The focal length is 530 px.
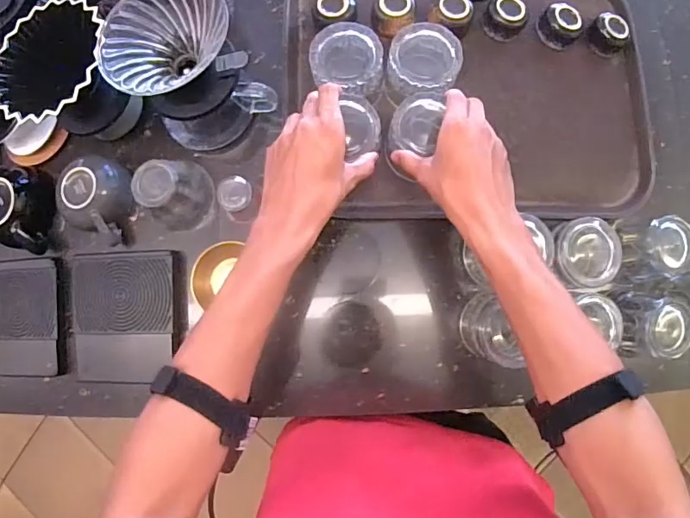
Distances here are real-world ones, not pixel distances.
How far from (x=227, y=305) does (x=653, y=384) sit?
572 mm

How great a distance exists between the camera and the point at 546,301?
1.226 ft

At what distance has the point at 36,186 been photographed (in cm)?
61.4

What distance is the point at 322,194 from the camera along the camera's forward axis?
1.426 ft

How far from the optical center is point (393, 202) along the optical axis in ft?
2.03

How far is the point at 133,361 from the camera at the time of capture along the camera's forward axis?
585 mm

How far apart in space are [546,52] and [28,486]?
1876mm

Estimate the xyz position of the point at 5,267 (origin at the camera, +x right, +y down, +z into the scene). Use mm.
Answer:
(-443, -1, 593)

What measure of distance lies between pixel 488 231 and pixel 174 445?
0.925 ft

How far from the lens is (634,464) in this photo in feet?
0.98

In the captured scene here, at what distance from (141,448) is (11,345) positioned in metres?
0.41

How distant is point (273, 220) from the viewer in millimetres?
425

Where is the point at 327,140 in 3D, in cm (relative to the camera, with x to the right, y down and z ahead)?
(-1.6, -10.0, 44.6)

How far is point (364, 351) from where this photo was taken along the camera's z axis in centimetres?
124.0

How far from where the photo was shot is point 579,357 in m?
0.35

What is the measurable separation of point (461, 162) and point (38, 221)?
528 mm

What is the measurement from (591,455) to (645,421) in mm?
46

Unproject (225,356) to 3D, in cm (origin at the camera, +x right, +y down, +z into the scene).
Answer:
(-8.5, 6.7, 36.6)
